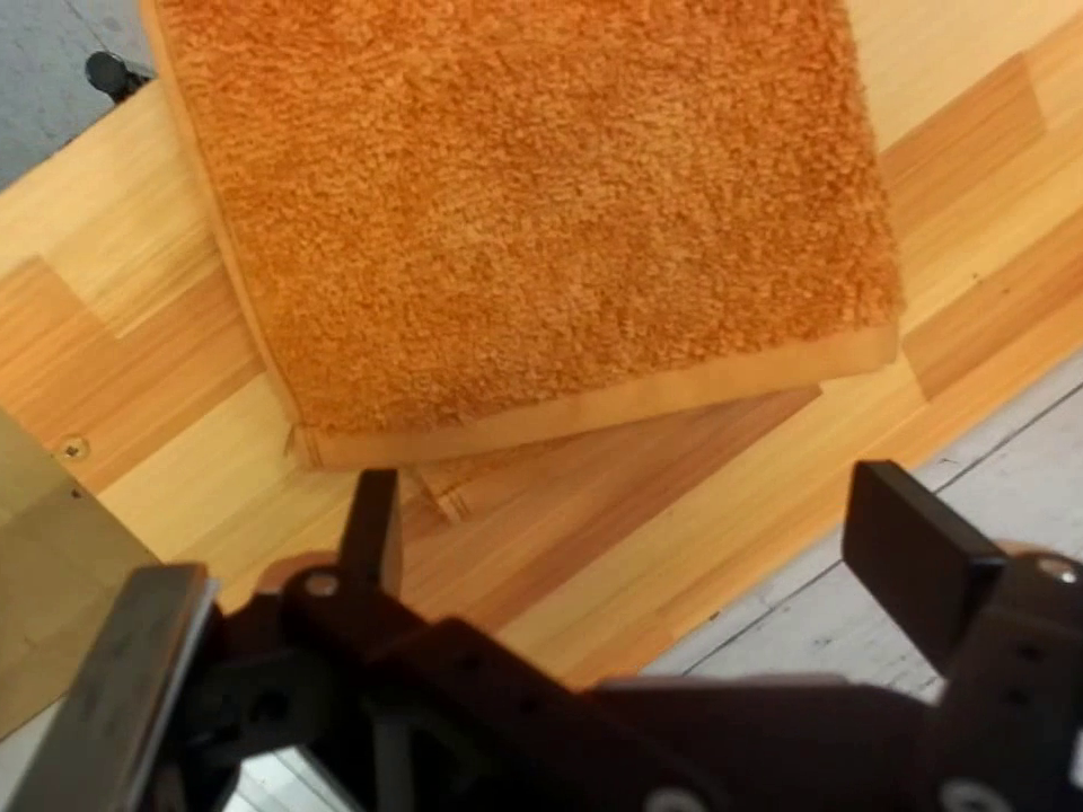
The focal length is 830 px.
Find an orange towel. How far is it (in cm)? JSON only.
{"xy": [545, 193], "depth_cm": 22.1}
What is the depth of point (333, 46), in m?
0.202
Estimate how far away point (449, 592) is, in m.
0.269
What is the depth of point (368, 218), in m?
0.216
